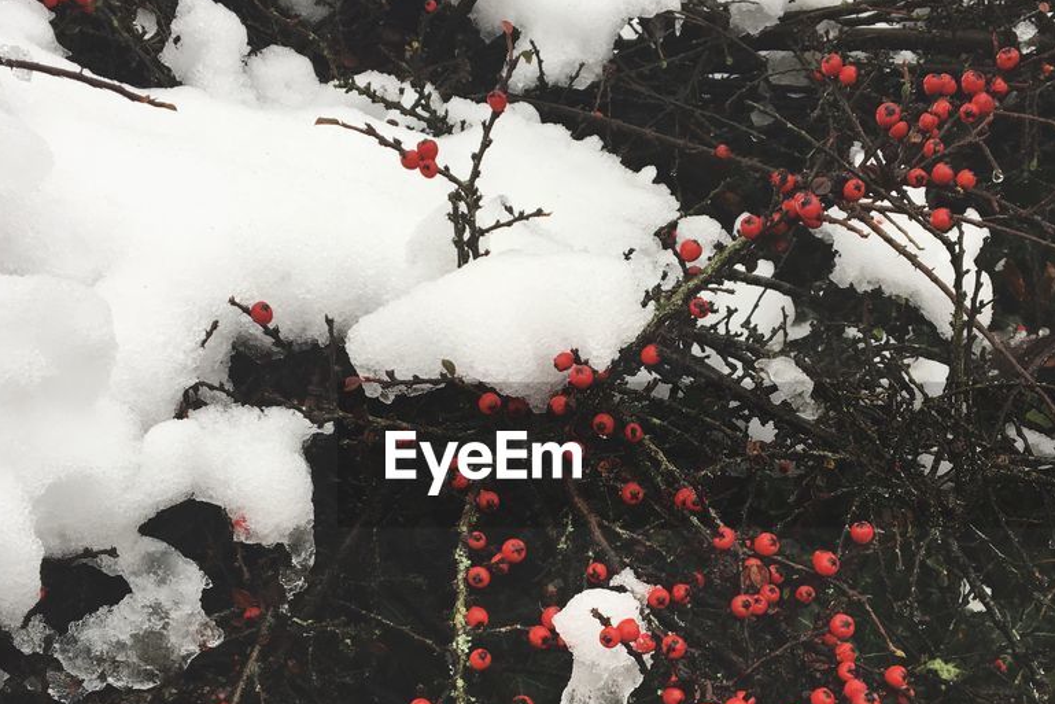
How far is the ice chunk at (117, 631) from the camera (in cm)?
42.7
